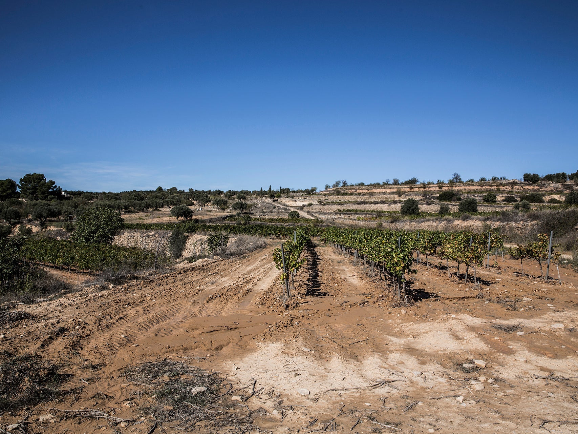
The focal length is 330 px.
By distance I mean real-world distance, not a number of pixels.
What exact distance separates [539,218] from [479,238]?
18.6 metres

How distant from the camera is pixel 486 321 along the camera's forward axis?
8071 mm

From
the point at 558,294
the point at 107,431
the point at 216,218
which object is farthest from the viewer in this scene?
the point at 216,218

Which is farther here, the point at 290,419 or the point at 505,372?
the point at 505,372

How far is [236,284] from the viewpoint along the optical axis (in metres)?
13.9

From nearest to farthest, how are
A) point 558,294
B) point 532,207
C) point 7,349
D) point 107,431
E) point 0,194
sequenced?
point 107,431 < point 7,349 < point 558,294 < point 532,207 < point 0,194

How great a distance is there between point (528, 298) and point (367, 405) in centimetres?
810

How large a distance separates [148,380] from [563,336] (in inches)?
329

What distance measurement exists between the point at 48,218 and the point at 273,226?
43960mm

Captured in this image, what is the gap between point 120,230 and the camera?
136ft

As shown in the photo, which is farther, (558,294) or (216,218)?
(216,218)

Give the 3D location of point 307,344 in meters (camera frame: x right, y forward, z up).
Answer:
(0.42, 7.26, -2.84)

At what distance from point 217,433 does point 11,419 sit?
2851 millimetres

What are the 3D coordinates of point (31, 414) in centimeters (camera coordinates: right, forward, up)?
(-360, 462, -276)

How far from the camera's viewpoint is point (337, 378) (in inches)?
226

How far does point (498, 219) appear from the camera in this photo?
33333 millimetres

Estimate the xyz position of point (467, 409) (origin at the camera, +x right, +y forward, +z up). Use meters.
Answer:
(2.50, 4.56, -2.69)

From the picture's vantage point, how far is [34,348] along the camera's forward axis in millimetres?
6643

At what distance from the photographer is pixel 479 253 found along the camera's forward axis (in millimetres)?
11816

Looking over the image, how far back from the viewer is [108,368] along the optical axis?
6132 mm

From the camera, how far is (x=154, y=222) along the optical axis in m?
52.8

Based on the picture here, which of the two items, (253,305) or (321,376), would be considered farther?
(253,305)

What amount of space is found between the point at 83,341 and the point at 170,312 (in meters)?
2.62
